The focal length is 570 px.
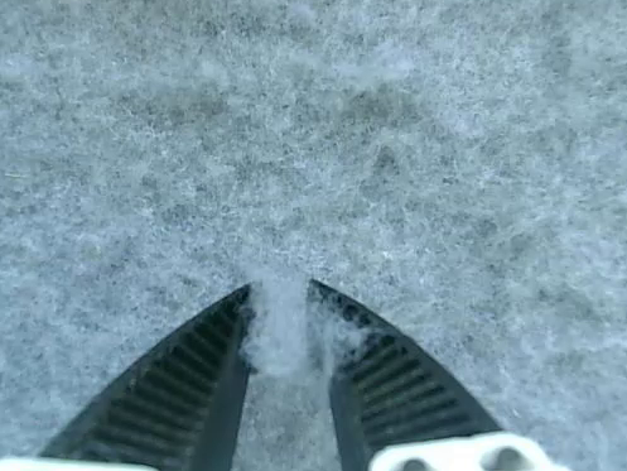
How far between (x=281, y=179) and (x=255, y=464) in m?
0.066

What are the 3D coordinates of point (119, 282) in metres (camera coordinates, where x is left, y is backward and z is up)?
(0.047, -0.135, -0.011)

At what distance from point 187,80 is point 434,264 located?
0.244 ft

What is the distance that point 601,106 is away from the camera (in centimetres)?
13.7

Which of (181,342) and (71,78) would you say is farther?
(71,78)

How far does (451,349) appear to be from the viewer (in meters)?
0.135

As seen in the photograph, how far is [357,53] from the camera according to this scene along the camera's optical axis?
5.42 inches

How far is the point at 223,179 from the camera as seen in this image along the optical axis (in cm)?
13.6

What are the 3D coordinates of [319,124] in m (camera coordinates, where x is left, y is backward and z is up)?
(-0.002, -0.137, 0.027)

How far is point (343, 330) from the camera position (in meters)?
0.116

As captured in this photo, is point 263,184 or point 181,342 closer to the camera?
point 181,342

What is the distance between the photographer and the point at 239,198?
136mm

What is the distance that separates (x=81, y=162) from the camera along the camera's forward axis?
0.137m

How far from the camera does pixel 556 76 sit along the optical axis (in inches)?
5.40

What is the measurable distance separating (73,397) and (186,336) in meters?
0.044

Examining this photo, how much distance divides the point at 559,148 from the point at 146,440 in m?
0.110

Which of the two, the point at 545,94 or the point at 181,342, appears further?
the point at 545,94

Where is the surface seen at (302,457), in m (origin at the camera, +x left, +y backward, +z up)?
(0.003, -0.133, -0.051)

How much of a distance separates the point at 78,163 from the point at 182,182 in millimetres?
26

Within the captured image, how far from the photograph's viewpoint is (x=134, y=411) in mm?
91

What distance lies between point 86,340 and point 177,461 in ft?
0.207
